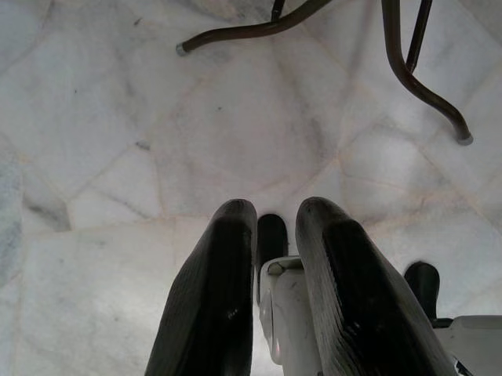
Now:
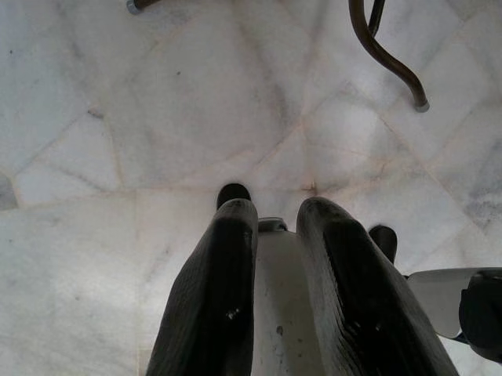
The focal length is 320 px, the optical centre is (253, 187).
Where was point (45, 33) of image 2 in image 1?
[104, 74]
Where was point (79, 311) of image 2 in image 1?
[117, 332]
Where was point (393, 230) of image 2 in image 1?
[435, 267]
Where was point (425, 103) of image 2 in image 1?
[468, 136]
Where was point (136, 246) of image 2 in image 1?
[174, 271]
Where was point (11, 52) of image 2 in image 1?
[75, 91]
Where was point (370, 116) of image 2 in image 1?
[409, 149]
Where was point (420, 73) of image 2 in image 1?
[461, 106]
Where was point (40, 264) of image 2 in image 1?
[85, 284]
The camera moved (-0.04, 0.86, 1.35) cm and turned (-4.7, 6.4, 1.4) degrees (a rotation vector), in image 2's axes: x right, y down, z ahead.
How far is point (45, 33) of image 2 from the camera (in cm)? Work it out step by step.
Same point in image 1: (104, 74)
Lens distortion: small
With the camera's turn undone = (104, 74) rotated by (4.7, -6.4, -1.4) degrees = (48, 40)
Disparity in y = 40 - 33 = 7 px, too small to triangulate
Depth: about 62.5 cm
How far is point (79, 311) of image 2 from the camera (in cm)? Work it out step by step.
Same point in image 1: (117, 332)
Lens distortion: small
With the camera's turn undone = (117, 332) rotated by (4.7, -6.4, -1.4) degrees = (82, 312)
Disparity in x = 82 - 79 = 3 px, too small to triangulate
Depth: about 62.1 cm
